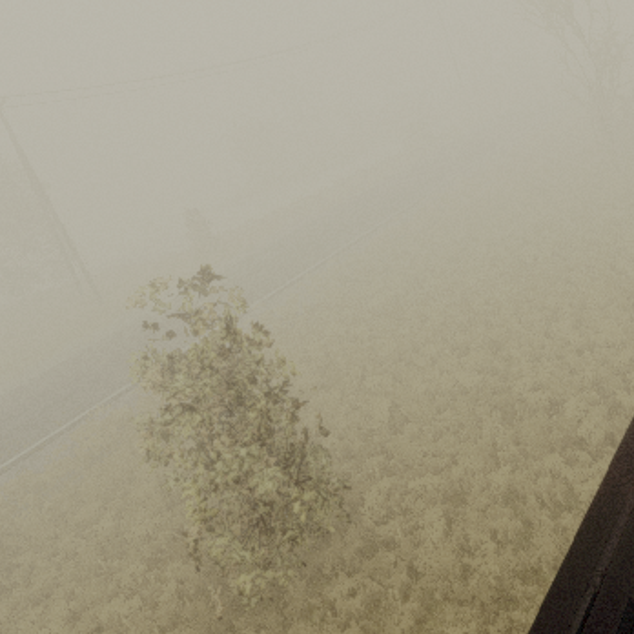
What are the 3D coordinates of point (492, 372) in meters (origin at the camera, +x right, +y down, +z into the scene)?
(4.70, 1.39, 15.17)

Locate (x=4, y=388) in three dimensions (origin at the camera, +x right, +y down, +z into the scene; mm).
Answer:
(-13235, 2774, 28326)

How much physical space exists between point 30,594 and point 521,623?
10563 millimetres

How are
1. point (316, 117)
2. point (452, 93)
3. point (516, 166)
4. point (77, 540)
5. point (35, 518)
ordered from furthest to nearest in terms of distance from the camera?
point (452, 93), point (316, 117), point (516, 166), point (35, 518), point (77, 540)

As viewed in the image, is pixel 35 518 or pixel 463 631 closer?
pixel 463 631

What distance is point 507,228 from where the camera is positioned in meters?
22.8

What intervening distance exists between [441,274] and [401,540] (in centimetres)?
1175

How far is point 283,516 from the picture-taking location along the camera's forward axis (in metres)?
9.49

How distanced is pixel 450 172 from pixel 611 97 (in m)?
11.6

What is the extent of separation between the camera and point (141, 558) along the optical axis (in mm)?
13825

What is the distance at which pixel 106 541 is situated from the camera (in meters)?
14.8

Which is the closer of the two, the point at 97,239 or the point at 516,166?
the point at 516,166

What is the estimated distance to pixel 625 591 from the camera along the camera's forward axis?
3.03m

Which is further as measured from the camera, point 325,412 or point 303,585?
point 325,412

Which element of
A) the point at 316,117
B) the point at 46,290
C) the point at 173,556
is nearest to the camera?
the point at 173,556

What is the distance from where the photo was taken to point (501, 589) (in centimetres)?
983

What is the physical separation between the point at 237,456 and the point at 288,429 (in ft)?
3.31

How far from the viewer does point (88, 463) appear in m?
18.8

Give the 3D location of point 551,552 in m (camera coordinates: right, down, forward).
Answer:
(3.82, 3.72, 9.51)

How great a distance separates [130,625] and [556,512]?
8.15m
